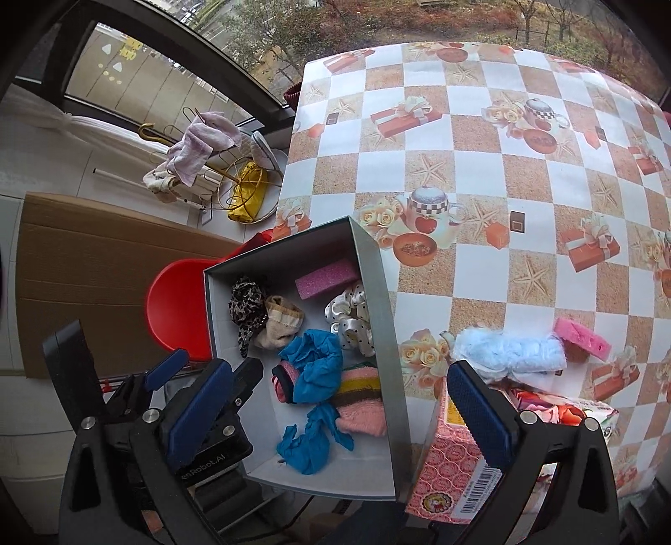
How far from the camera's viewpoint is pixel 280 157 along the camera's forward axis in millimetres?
1071

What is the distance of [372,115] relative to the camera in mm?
325

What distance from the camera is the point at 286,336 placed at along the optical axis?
1.027ft

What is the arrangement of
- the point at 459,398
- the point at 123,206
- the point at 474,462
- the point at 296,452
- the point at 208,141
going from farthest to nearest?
the point at 123,206
the point at 208,141
the point at 296,452
the point at 474,462
the point at 459,398

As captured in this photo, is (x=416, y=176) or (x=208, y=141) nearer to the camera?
(x=416, y=176)

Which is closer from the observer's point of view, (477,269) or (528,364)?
(528,364)

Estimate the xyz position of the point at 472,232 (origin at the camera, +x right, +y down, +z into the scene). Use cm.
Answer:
(15.7, -6.4, 27.0)

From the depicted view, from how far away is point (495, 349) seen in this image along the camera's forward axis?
0.223 m

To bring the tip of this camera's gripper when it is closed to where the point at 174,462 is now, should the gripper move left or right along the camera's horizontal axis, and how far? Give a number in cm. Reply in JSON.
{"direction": "left", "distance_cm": 5.2}

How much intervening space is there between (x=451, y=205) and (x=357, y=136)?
0.172 metres

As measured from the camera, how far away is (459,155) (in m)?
0.276

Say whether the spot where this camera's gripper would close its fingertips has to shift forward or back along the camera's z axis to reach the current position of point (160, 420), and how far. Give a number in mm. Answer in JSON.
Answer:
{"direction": "back", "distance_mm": 67}

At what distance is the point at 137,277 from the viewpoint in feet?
2.257

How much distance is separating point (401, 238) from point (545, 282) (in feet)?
0.619

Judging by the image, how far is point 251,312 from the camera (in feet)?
1.023

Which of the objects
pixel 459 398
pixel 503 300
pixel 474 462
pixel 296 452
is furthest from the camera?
pixel 296 452

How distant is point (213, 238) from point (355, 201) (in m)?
0.799

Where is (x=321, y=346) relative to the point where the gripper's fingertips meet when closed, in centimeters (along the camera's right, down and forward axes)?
(-1.9, 2.7, 13.8)

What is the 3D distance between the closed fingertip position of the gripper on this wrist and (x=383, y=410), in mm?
173

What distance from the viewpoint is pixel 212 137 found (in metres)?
0.649

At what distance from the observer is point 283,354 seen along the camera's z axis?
0.296m

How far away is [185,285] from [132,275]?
0.242 m

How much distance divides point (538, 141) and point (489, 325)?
0.259 m

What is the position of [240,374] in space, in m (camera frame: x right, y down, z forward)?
(-0.065, 0.058, 0.155)

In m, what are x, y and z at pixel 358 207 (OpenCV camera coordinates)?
(0.027, -0.104, 0.330)

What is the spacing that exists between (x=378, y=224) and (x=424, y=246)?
0.215 feet

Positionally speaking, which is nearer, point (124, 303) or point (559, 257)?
point (559, 257)
